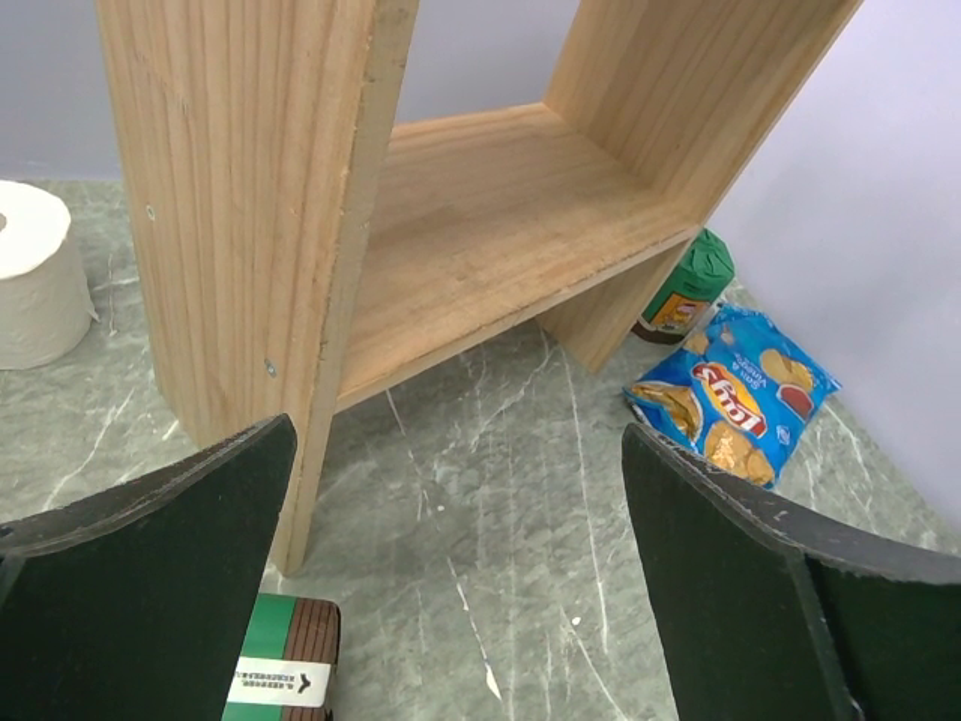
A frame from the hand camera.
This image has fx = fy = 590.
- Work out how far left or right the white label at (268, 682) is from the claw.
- Estimate: 9.8 cm to the left.
